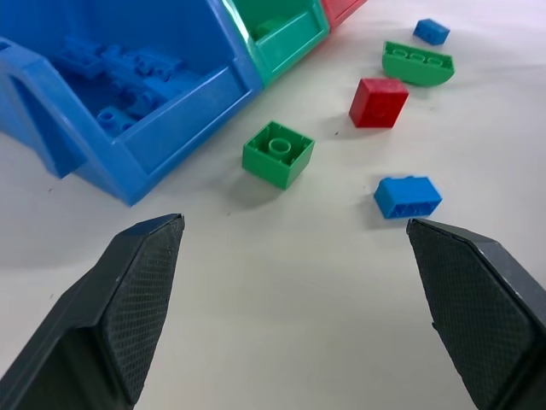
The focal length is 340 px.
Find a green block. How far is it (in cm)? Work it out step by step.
Pixel: (277, 154)
Edge pixels: (251, 140), (303, 168)
Apparent size = sqrt((303 - 251)^2 + (168 - 140)^2) = 59 px
Actual size ≈ 3.6 cm
Depth = focal length * actual size / apparent size = 340 * 3.6 / 59 = 20.7 cm
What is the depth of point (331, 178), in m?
0.219
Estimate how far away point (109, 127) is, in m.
0.185
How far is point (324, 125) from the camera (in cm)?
25.5
